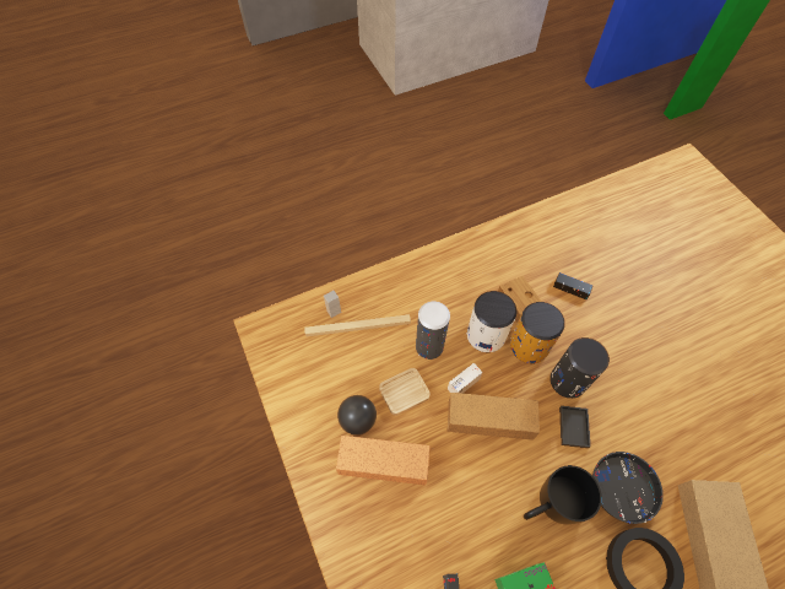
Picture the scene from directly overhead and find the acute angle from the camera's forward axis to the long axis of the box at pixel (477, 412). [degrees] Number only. 84
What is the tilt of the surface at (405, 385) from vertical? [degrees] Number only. 90
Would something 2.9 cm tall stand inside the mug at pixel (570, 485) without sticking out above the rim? yes
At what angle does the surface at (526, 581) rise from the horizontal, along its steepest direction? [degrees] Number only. 0
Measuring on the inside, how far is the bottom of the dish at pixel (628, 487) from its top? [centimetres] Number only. 1.4
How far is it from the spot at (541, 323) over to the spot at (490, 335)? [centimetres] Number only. 9.0
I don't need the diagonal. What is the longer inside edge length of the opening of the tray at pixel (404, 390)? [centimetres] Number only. 6.7
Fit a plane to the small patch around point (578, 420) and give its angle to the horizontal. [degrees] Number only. 0
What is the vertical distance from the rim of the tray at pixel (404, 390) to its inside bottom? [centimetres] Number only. 0.8
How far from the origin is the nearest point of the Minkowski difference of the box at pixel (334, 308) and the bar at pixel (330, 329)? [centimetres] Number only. 1.9
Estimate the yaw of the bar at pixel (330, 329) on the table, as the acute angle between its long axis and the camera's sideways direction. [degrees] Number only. 8
